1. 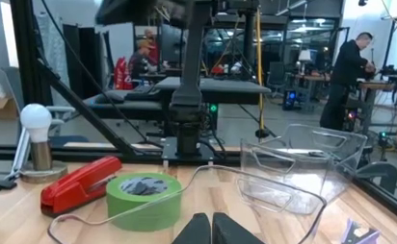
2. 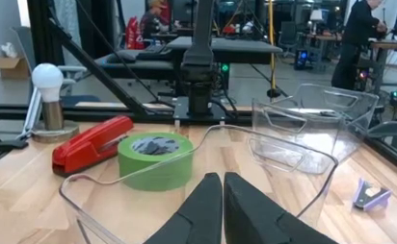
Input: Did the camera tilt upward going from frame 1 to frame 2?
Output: no
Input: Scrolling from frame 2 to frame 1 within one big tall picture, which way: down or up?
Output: up
